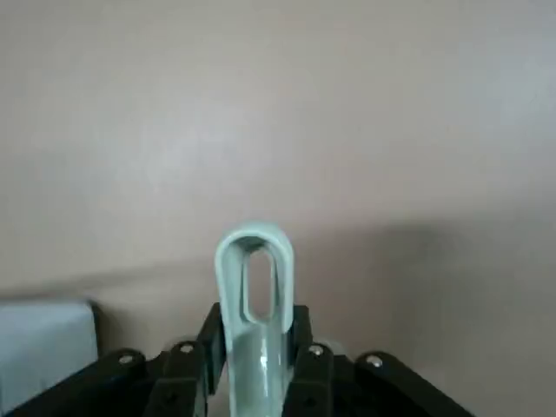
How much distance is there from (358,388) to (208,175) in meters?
0.27

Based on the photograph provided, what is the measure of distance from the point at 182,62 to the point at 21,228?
9.56 inches

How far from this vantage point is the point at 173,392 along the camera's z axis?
0.08 m

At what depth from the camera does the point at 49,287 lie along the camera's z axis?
0.35 m

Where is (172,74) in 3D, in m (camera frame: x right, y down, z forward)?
(-0.104, -0.135, 0.326)

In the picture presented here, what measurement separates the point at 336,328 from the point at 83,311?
258mm

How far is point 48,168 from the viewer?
1.129ft

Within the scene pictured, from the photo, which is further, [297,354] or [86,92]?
[86,92]

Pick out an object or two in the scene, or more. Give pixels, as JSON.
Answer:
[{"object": "dustpan handle", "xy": [253, 295]}]

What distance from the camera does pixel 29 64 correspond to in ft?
1.10

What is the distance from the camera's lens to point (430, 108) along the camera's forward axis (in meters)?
0.31

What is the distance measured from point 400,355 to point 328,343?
72 millimetres

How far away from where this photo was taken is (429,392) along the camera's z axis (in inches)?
3.45

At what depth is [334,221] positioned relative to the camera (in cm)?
32.4

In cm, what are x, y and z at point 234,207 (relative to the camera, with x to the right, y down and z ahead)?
(-4.3, -0.6, 33.1)

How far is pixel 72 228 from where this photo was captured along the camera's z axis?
0.35 meters

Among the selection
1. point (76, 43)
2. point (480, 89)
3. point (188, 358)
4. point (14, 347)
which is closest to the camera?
point (188, 358)

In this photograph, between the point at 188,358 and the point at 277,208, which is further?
the point at 277,208
